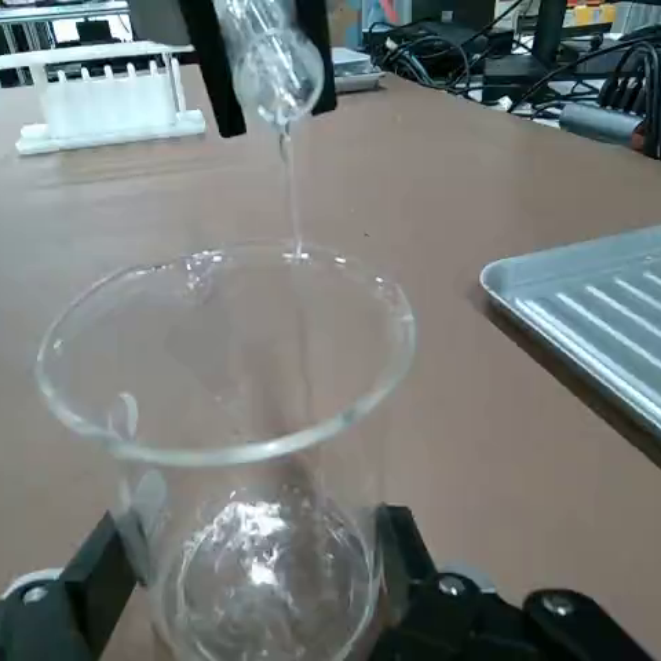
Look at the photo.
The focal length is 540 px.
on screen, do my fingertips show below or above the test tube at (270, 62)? Below.
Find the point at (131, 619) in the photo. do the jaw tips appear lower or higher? Higher.
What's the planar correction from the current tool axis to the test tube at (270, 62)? Right by 2 millimeters; up by 134 millimeters.
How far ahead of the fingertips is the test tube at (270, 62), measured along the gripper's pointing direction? 19 millimeters.
